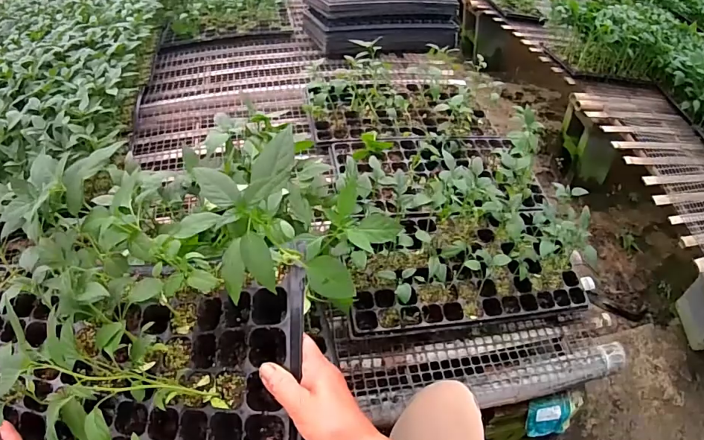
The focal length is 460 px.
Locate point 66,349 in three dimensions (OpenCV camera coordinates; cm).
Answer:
(-26.6, 11.9, 35.7)

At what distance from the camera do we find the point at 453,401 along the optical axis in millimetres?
566

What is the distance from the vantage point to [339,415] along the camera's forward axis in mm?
368

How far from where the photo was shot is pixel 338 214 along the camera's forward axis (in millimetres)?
654

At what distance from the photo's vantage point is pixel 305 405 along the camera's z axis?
1.226 feet

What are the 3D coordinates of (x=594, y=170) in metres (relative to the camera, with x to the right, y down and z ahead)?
(1.086, -0.242, 1.827)

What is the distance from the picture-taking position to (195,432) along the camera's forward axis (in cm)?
42.9

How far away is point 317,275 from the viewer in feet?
1.239

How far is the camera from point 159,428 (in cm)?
44.0

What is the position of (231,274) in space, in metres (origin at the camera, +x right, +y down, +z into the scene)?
(-0.093, 0.042, 0.344)

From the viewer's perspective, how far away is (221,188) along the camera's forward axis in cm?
34.2

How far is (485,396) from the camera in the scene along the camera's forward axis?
2.541ft
